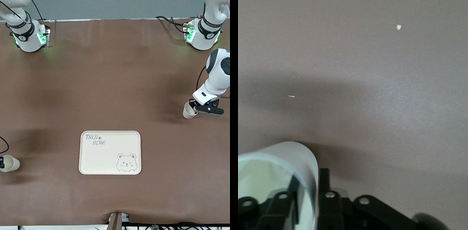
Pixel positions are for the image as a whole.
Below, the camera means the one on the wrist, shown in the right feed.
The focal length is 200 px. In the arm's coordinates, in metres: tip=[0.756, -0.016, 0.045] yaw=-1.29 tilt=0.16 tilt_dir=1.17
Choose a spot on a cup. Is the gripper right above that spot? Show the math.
Cup: at (256, 180)
Spot straight below the gripper: (317, 166)
Offset right in the image ≈ -0.049 m
Offset up in the image ≈ -0.006 m
Image right, in the arm's axes = (cos(yaw), sin(yaw)) = (cos(-1.29), sin(-1.29)) = (0.277, -0.961)
Image up, in the arm's axes = (-sin(yaw), cos(yaw)) = (0.961, 0.277)
Move = offset right · image right + offset up · image up = -0.049 · (0.277, -0.961) + (-0.006) · (0.961, 0.277) = (-0.019, 0.045) m
Goal = tip + move = (0.756, -0.016) + (-0.019, 0.045) = (0.737, 0.029) m
Length of the move = √((-0.019)² + 0.045²) = 0.049 m
Lined up (within 0.02 m)? 0.049 ≥ 0.02, so no
